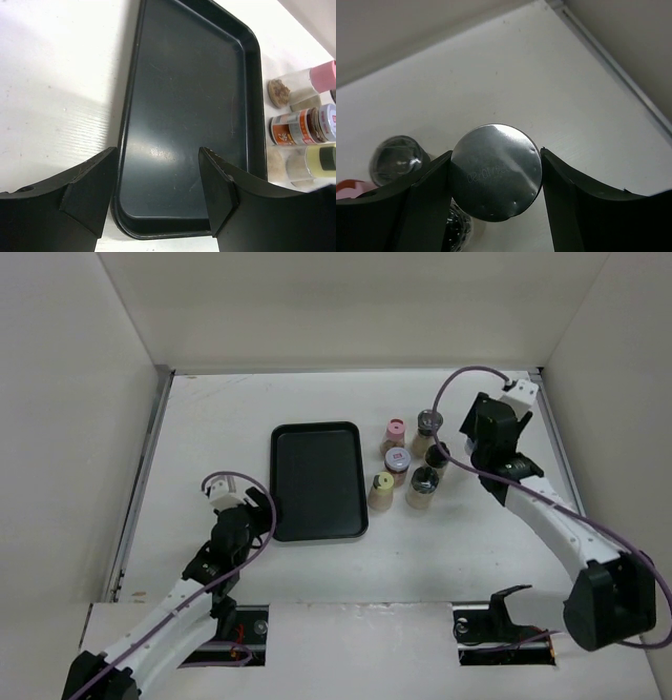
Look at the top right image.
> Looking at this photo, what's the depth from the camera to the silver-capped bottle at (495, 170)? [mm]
117 mm.
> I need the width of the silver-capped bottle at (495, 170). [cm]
5 cm.
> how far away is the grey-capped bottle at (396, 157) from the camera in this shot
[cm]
23 cm.
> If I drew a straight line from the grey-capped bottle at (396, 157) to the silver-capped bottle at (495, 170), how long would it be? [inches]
6 in.
